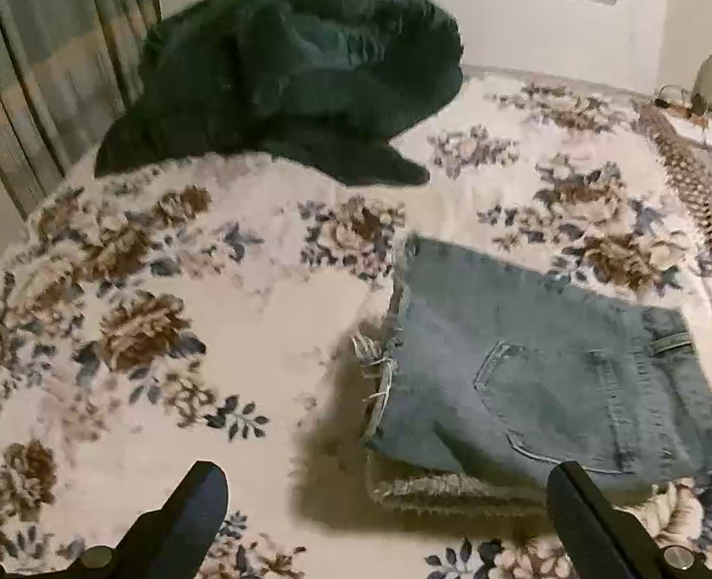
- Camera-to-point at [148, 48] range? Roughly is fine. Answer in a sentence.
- Along the camera's viewing axis, the point at [148, 48] is 55 inches out.
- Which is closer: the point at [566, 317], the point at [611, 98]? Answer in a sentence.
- Of the point at [566, 317] and the point at [611, 98], the shallower in depth is the point at [566, 317].
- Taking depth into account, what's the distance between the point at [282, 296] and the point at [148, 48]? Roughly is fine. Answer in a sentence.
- From the point at [282, 296] to the point at [148, 48] it is 56 inches.
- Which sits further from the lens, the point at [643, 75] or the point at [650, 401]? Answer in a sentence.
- Between the point at [650, 401] and the point at [643, 75], the more distant from the lens is the point at [643, 75].
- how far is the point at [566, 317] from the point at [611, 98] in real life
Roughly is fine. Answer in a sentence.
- In the real scene, the point at [611, 98] and the point at [566, 317] are separated by 52 inches, point to point.
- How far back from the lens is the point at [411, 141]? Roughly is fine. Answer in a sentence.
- The point at [411, 141] has a depth from the camera of 40 inches.
